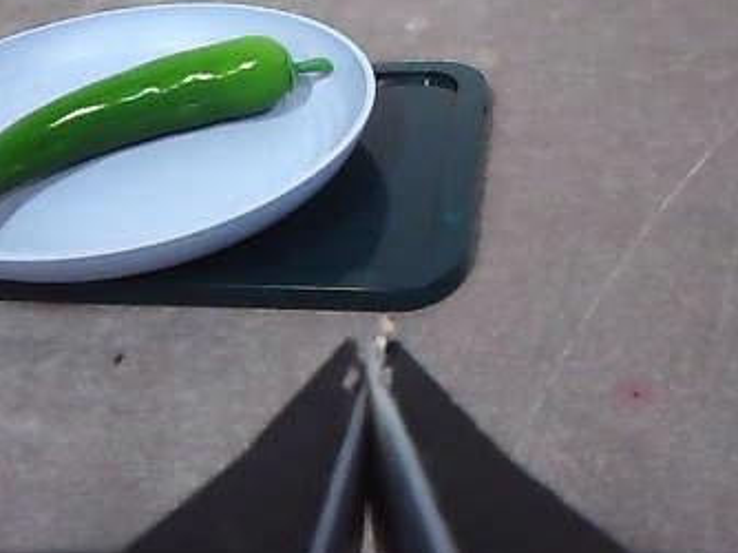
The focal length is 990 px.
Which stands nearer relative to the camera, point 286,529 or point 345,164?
point 286,529

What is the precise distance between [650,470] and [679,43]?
0.820 ft

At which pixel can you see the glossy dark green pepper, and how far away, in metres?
[122,111], 0.388 metres

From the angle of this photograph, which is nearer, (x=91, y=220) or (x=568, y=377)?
(x=568, y=377)

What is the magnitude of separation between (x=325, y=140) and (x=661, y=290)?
0.466ft

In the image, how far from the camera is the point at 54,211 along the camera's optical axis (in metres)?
0.374

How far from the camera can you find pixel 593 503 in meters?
0.261

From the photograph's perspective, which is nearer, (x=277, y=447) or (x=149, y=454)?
(x=277, y=447)

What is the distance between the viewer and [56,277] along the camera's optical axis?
12.71 inches

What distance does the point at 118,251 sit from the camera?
31.5 centimetres

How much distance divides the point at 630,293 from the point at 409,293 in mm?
71

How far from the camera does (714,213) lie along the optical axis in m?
0.349

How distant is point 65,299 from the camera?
34.4 centimetres

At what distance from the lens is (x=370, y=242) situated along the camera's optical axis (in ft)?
1.139

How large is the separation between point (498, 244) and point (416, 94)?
0.110 metres

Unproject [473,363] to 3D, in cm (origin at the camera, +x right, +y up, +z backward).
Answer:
(3.2, -2.6, -30.4)

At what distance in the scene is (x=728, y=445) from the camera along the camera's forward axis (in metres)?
0.271

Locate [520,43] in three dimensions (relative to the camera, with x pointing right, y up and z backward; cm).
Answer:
(7.2, 11.1, -46.4)

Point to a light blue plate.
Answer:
[244, 189]
